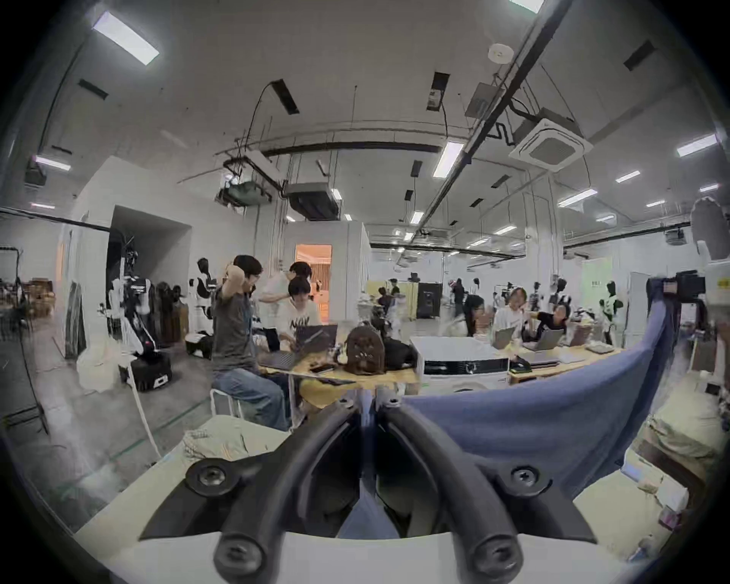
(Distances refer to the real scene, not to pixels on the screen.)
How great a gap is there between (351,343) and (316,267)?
5.09 meters

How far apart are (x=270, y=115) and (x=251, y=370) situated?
5.52 meters

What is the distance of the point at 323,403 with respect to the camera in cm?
138.1

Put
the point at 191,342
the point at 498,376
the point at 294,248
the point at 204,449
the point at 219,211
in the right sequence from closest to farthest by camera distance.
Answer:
1. the point at 204,449
2. the point at 498,376
3. the point at 191,342
4. the point at 219,211
5. the point at 294,248

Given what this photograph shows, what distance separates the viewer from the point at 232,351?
1.26 metres

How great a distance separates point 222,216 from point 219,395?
485.0 cm

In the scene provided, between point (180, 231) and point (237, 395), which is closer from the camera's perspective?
point (237, 395)

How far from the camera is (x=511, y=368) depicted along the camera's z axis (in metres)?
1.18

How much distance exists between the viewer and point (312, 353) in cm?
136.8

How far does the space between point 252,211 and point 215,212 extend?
126.7cm

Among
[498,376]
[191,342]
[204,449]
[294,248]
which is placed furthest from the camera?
[294,248]

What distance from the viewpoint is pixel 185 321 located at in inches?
133.07

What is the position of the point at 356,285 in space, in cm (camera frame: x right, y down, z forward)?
(-26.7, -21.9, 616.3)

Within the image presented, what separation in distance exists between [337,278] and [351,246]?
100.7 centimetres

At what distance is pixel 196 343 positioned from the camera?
2596 mm

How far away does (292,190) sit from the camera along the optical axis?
459.4 cm

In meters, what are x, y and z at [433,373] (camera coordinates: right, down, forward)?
(0.398, 0.473, 1.176)

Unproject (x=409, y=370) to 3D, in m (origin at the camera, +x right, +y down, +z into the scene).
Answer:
(0.277, 0.488, 1.281)

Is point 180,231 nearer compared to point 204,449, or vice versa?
point 204,449

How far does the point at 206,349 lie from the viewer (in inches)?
103.72

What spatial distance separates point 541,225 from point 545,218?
0.842 feet

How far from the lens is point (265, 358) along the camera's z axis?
4.183 ft
